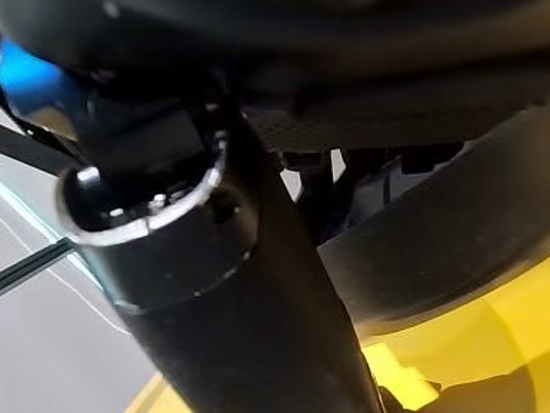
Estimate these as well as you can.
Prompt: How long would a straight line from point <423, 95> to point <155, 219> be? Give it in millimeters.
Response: 38 mm

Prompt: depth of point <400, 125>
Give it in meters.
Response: Looks like 0.065 m.

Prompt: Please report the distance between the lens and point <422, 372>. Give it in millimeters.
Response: Somewhere near 126 mm.

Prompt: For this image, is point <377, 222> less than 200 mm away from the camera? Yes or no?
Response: Yes

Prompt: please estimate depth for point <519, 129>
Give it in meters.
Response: Depth: 0.125 m.

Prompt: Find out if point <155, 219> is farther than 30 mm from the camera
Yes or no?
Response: Yes

